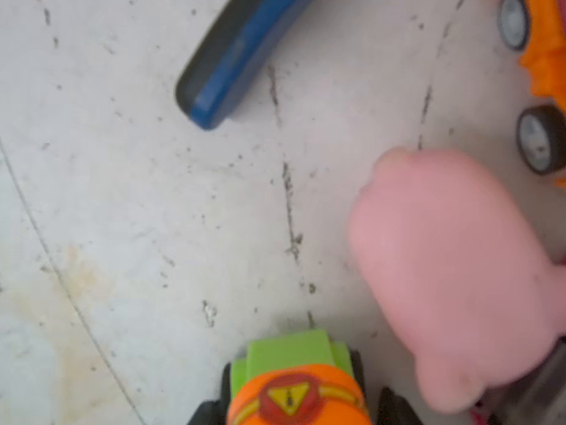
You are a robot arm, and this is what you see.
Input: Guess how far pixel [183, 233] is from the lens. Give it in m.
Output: 0.09 meters
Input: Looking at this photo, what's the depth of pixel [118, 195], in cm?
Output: 9 centimeters
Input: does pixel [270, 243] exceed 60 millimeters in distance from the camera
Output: yes
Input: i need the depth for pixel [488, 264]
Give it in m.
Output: 0.07 meters
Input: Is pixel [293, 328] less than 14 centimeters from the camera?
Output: yes
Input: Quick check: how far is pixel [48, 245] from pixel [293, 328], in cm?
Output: 6 centimeters
